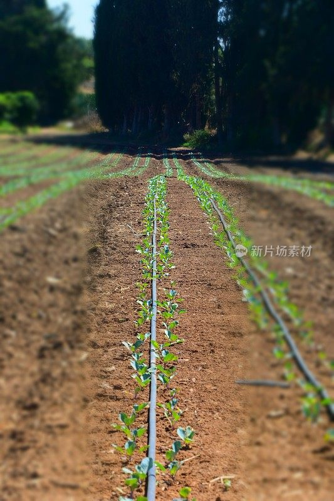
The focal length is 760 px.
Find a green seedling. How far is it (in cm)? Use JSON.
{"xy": [138, 475], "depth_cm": 172.5}
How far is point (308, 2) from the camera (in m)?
0.87
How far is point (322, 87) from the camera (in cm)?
86.7
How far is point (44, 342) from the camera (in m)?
1.01
